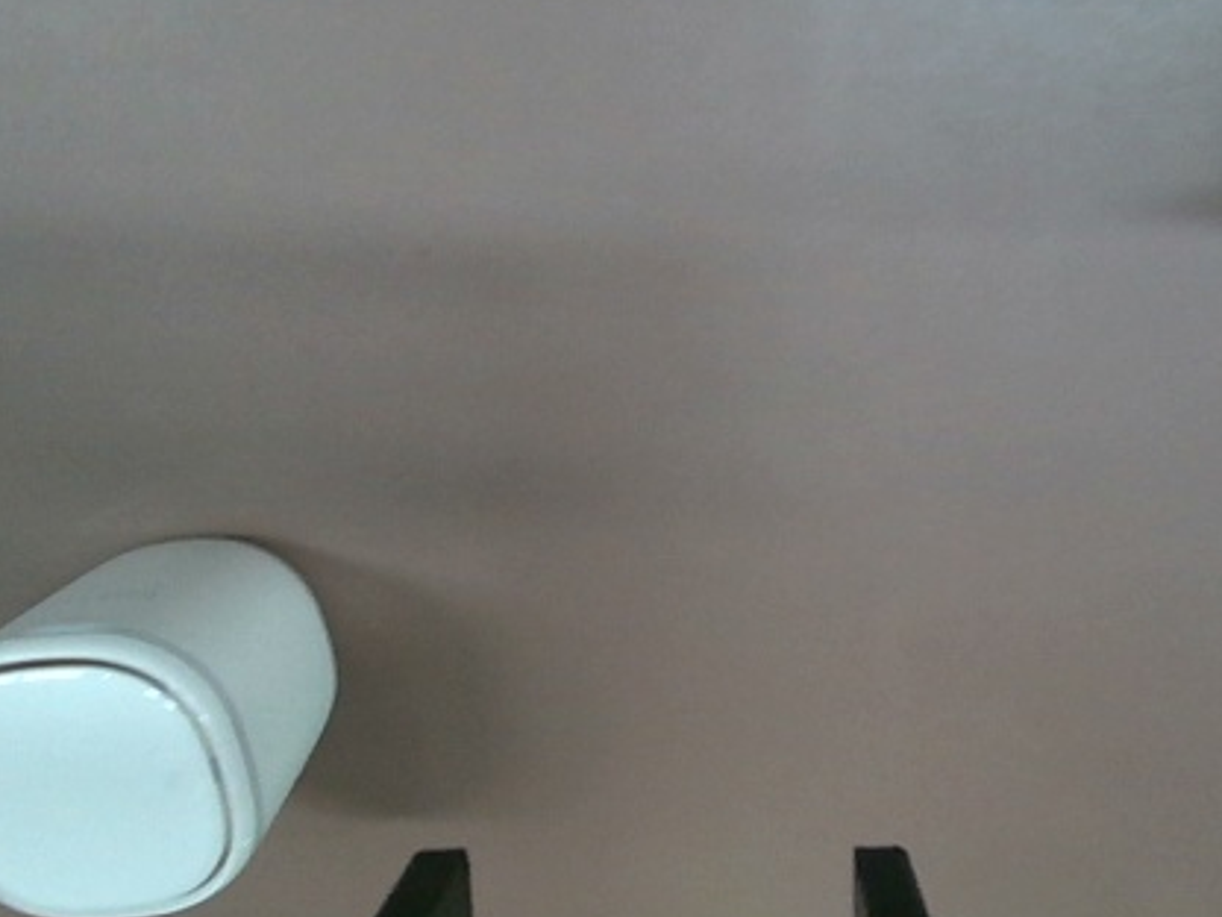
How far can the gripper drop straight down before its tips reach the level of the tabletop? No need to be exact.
394 mm
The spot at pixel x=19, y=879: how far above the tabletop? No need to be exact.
135 mm
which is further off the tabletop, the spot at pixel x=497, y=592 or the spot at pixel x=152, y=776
The spot at pixel x=152, y=776
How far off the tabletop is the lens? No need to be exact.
523 mm
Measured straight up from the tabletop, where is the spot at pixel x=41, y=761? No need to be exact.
136 mm
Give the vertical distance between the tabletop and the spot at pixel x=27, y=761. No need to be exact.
136 mm
